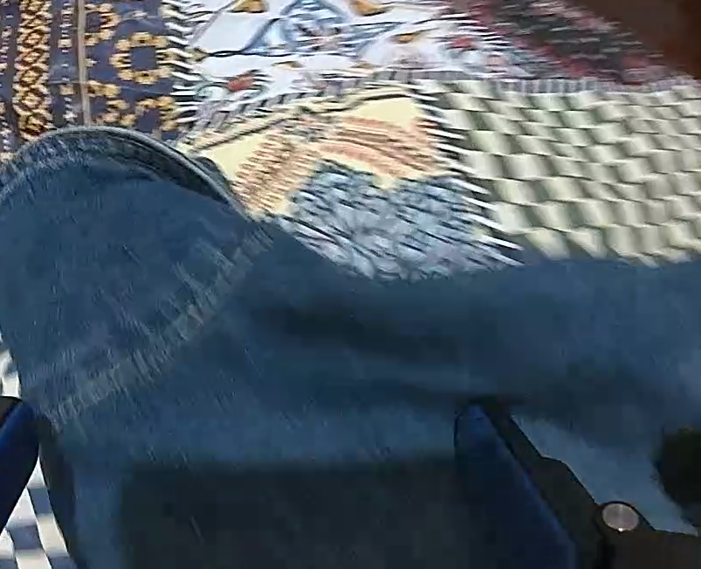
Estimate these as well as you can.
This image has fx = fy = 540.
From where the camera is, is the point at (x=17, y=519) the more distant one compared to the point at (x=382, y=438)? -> Yes
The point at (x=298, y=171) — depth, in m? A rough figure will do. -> 0.22 metres
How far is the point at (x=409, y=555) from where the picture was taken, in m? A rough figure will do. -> 0.10 metres
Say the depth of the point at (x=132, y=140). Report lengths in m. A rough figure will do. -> 0.14 metres
